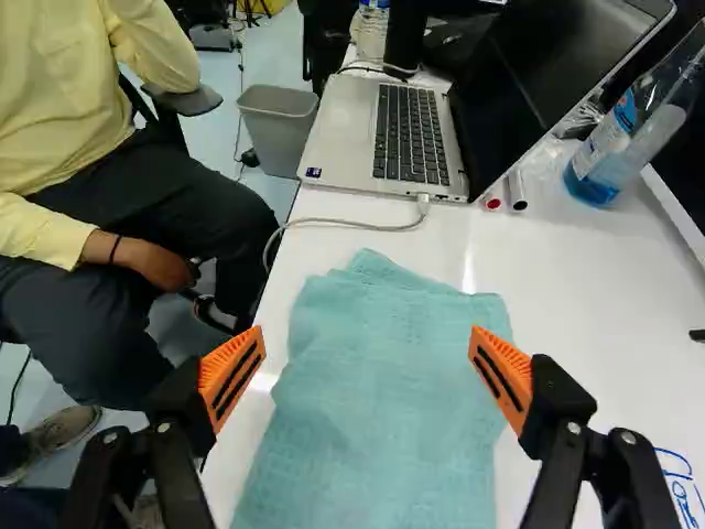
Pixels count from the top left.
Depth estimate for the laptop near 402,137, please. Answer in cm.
39.7 centimeters
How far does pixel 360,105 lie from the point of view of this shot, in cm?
43.8 centimeters
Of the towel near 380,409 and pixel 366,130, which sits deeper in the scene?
pixel 366,130
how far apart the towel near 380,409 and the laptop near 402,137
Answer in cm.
37.1 centimeters
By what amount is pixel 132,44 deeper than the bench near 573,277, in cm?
16.7 centimeters
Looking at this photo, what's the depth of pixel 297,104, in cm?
126.1 centimeters
